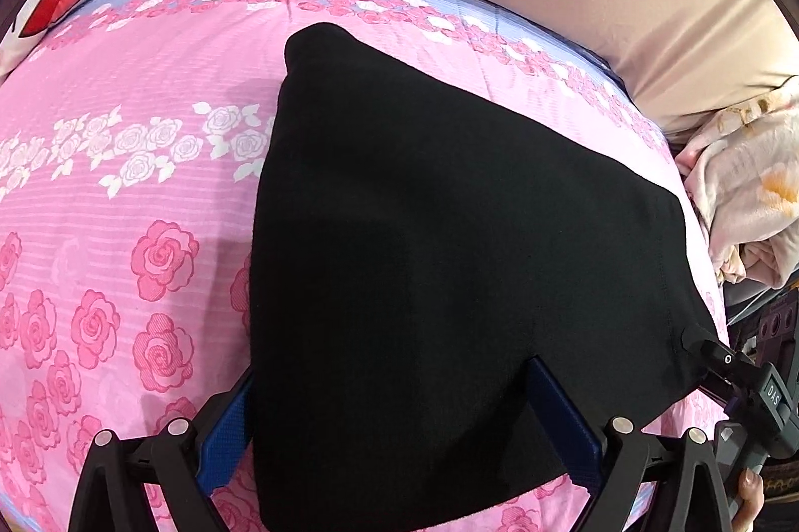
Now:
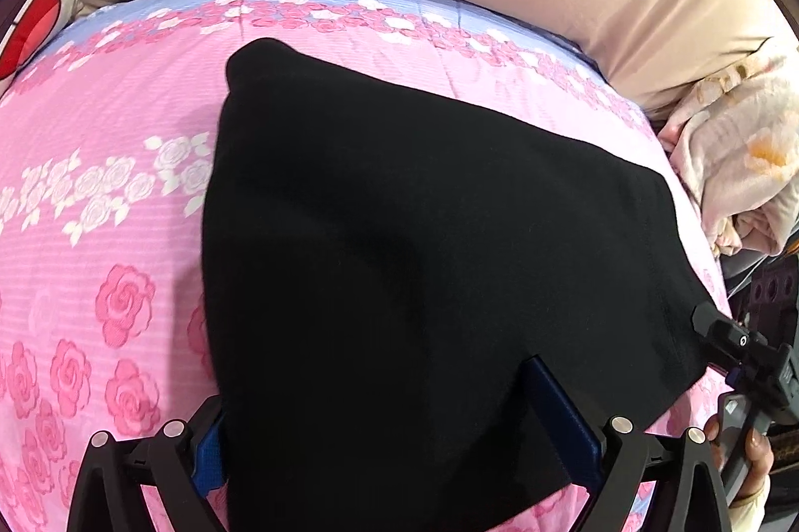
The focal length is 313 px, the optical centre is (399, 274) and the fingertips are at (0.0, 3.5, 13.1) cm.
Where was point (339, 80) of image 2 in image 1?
[394, 71]
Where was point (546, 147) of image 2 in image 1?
[571, 157]
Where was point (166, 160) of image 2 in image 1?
[216, 126]
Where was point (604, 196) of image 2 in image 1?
[625, 213]
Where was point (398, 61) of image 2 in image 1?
[440, 60]
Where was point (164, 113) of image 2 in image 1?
[212, 81]
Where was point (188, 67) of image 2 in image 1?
[235, 39]
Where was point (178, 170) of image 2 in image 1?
[228, 136]
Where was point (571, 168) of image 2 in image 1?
[593, 180]
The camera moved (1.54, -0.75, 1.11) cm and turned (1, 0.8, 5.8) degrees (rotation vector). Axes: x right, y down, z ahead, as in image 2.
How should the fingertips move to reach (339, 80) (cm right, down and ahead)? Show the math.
Match in image 1: (394, 71)
Lens distortion: too large to triangulate
Estimated depth ≈ 11.8 cm
Right of the camera ≈ -2.7 cm
Down from the camera ≈ -8.7 cm
Offset = (right, down, depth) - fingertips = (-2.7, -8.7, 11.8) - (0.0, 3.5, 13.1) = (-2.7, -12.2, -1.3) cm
Would closing now pinch that exact spot? no
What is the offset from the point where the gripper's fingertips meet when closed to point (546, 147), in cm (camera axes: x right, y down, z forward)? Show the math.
Match in image 1: (571, 157)
Lens distortion: too large to triangulate
Estimated depth ≈ 14.5 cm
Right of the camera ≈ 7.9 cm
Down from the camera ≈ -6.8 cm
Offset = (right, down, depth) - fingertips = (7.9, -6.8, 14.5) - (0.0, 3.5, 13.1) = (7.9, -10.3, 1.4) cm
Would closing now pinch that exact spot? no
